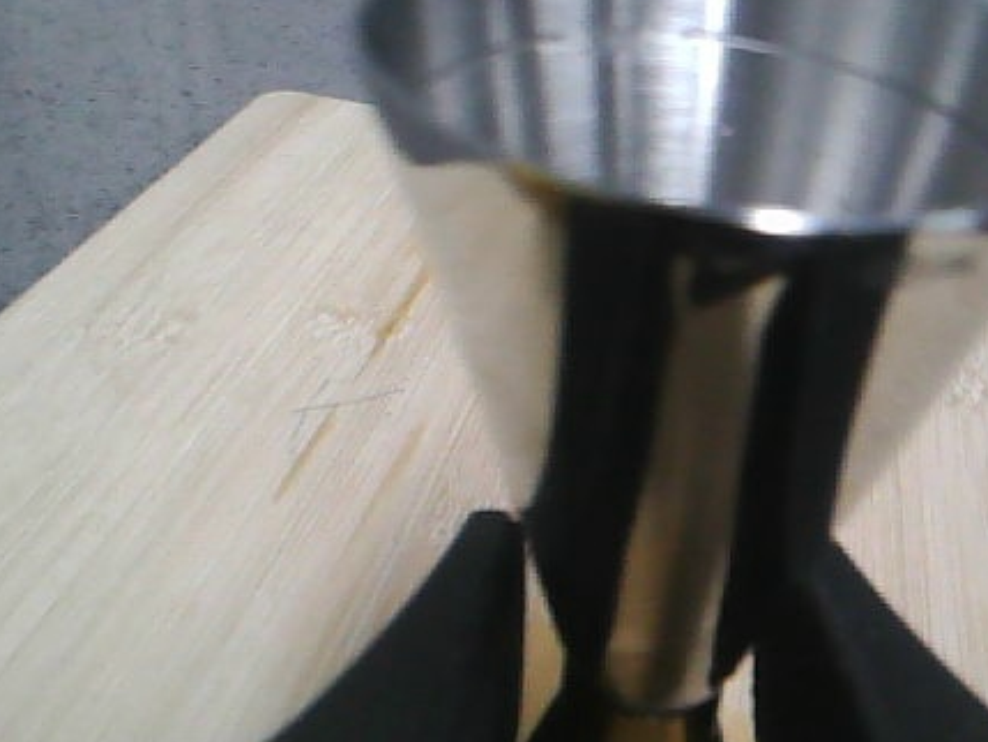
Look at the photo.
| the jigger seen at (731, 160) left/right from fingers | Right by 0.3 inches |
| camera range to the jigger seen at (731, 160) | 3.9 inches |
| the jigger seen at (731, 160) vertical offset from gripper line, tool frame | Up by 1.8 inches |
